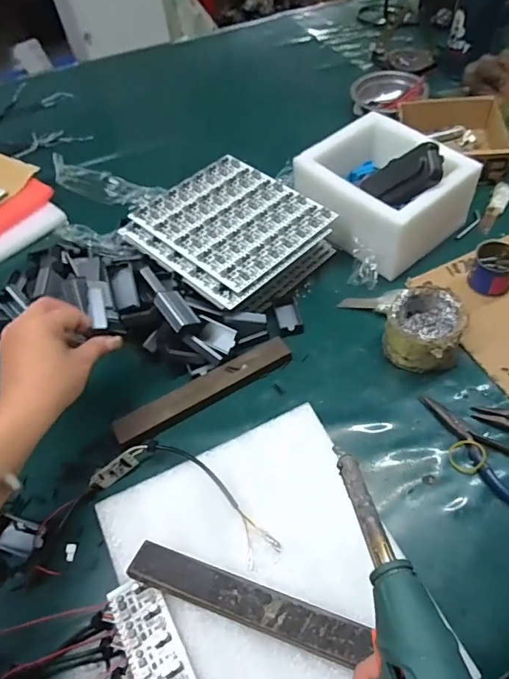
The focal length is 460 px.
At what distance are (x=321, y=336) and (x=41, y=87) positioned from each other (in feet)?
2.644

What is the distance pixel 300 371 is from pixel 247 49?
790mm

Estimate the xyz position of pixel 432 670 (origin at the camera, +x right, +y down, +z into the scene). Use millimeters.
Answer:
(90, 167, 206)

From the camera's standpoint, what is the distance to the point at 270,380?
0.520m

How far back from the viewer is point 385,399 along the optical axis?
49.4 cm

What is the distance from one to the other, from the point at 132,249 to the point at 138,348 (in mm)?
188

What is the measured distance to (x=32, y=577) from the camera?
0.411 m

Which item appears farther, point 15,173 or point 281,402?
point 15,173

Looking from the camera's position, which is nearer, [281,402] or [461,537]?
[461,537]

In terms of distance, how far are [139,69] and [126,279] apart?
2.139ft

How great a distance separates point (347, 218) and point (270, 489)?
362mm

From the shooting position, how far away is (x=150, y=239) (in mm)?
606

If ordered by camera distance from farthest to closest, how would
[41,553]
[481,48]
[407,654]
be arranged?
[481,48], [41,553], [407,654]

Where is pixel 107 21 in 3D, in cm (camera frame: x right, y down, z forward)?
(-60.1, -132.8, 217.1)

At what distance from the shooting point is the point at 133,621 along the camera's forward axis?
36.4cm

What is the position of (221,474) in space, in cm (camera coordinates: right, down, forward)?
(-3.0, 13.1, 43.1)

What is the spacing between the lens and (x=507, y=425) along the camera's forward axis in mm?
443

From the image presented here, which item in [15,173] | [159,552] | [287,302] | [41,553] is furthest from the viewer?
[15,173]

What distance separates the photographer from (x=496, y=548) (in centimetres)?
37.2

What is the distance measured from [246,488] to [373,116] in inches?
21.18

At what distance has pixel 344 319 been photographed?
568 millimetres

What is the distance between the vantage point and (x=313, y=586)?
0.365 metres
